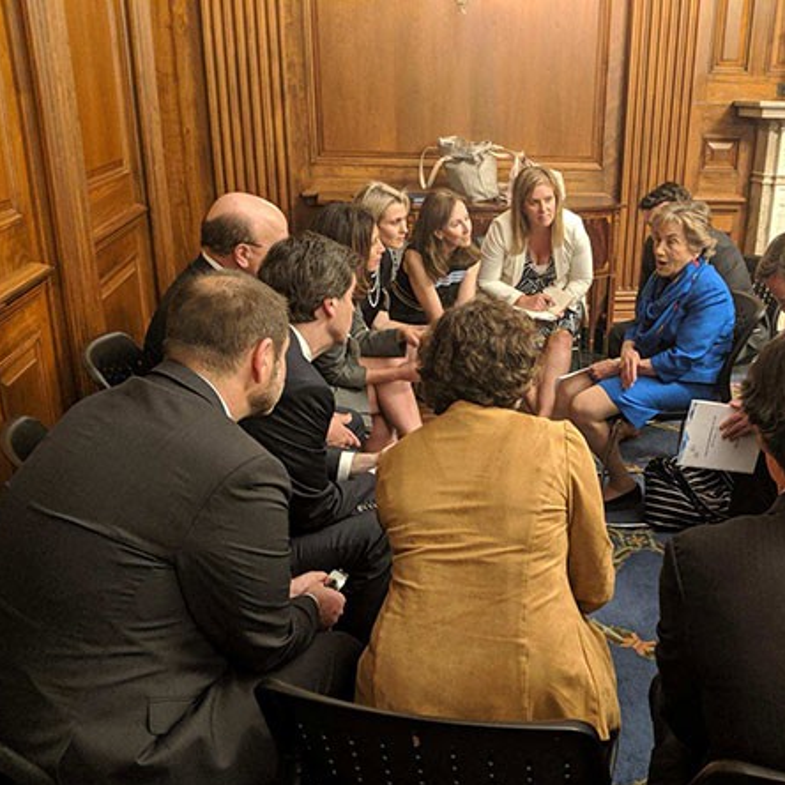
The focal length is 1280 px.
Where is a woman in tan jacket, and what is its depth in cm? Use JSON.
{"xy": [492, 543], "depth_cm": 234.9}
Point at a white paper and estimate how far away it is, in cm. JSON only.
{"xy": [715, 442], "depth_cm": 324.8}
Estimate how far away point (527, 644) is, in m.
2.348
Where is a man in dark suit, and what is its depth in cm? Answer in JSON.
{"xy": [310, 419], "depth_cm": 290.5}
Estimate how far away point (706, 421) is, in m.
3.298
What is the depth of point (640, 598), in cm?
363.4
